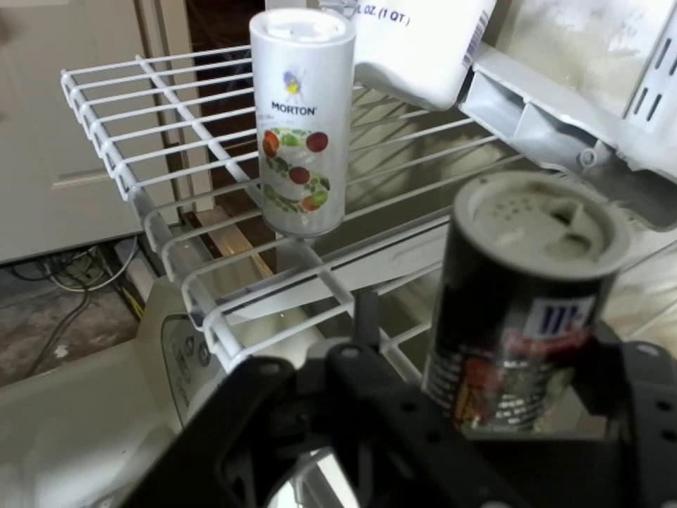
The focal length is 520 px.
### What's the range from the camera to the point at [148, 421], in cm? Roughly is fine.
51 centimetres, roughly.

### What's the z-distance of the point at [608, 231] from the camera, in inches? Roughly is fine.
Close to 5 inches.

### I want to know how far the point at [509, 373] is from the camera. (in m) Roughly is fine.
Approximately 0.12 metres.

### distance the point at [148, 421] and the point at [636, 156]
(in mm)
Somewhere around 467 millimetres.

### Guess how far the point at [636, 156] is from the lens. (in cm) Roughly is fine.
26 centimetres.

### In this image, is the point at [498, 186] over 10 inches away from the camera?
No

